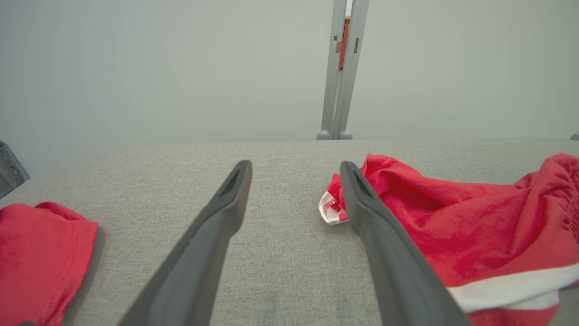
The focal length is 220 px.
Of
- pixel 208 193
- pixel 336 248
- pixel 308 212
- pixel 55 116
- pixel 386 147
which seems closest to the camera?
pixel 336 248

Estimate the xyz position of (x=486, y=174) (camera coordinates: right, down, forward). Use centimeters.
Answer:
(26.6, 2.5, 29.0)

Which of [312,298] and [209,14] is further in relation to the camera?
[209,14]

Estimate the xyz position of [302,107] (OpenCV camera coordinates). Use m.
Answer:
(0.039, -0.142, 0.638)

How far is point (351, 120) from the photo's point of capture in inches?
26.21

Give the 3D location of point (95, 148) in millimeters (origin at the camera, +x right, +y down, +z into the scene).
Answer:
(-589, -24, 652)

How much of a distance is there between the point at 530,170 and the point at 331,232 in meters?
0.333

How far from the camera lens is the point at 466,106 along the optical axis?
2.169ft

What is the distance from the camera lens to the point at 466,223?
0.166 m

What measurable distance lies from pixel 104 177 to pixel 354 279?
0.313 metres

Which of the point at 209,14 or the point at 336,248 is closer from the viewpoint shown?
the point at 336,248

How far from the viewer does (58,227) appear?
178 millimetres

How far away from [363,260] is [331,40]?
1.737 feet

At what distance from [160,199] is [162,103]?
1.495 ft

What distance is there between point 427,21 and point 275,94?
0.421 metres

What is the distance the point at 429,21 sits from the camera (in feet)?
1.745

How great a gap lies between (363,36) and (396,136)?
0.320 meters

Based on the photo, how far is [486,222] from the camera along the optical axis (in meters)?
0.163

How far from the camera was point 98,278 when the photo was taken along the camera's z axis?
0.167 m

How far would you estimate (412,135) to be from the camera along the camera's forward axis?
27.57 inches

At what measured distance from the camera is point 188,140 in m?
0.665

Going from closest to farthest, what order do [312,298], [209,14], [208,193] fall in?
1. [312,298]
2. [208,193]
3. [209,14]

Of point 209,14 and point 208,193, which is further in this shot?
point 209,14
